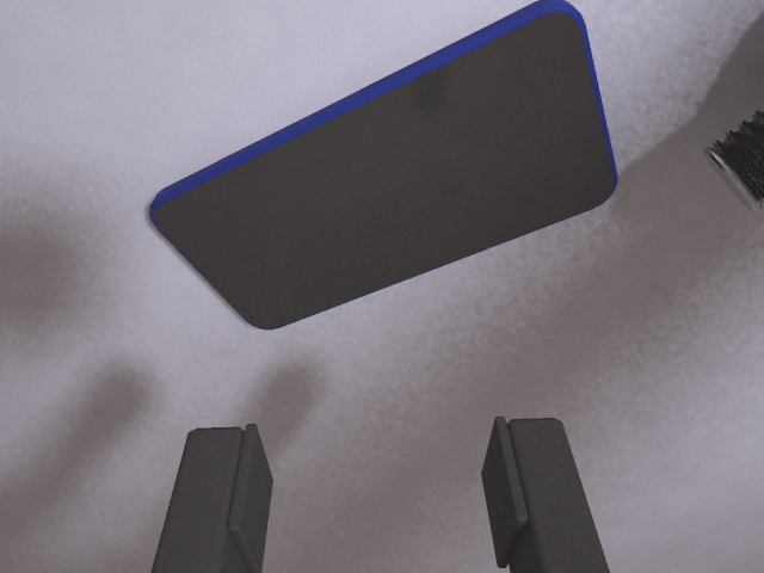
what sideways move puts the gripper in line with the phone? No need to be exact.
Right 11mm
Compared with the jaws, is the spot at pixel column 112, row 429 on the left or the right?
Left
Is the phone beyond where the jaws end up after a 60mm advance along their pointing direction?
Yep
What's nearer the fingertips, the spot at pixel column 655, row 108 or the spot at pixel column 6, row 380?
The spot at pixel column 655, row 108
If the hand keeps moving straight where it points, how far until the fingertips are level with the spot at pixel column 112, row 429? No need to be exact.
102mm
